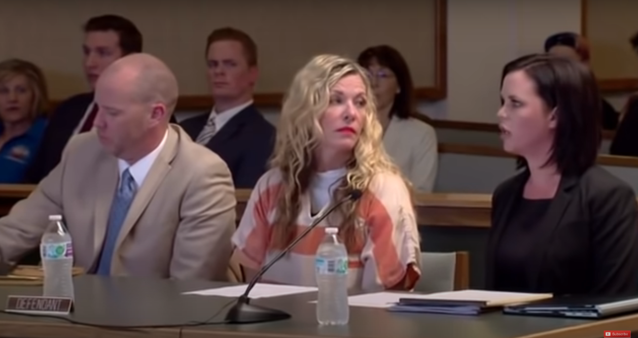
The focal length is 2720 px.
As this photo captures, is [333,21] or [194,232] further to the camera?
[333,21]

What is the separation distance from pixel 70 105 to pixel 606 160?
241 cm

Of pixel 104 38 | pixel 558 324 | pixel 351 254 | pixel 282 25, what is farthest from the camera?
pixel 282 25

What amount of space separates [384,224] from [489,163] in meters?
7.11

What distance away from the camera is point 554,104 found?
6773mm

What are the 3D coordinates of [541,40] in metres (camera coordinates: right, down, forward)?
(1.32, -0.76, 16.16)

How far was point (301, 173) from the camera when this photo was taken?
7.39 m

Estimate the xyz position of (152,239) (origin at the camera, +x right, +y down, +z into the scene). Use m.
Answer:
(-0.46, 0.20, 7.55)

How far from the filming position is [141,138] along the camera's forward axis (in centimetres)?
778

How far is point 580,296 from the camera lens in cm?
591

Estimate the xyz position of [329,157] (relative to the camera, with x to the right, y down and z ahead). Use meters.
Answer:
(0.03, -0.03, 7.42)

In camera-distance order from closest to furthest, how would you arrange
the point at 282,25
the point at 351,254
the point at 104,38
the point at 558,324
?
the point at 558,324 → the point at 351,254 → the point at 104,38 → the point at 282,25

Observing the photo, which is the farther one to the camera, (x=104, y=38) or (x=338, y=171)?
(x=104, y=38)

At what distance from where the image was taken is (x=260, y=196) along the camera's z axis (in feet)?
24.7

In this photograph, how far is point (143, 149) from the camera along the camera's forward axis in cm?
779

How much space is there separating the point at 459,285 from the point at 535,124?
77 cm

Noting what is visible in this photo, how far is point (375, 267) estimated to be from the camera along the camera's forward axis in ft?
23.0

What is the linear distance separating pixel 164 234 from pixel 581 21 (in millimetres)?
9578

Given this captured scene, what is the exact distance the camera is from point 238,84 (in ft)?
35.7

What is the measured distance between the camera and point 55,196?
7977mm

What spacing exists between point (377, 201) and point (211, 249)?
60cm

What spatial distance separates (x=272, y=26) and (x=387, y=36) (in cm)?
88

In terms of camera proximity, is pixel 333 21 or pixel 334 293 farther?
pixel 333 21
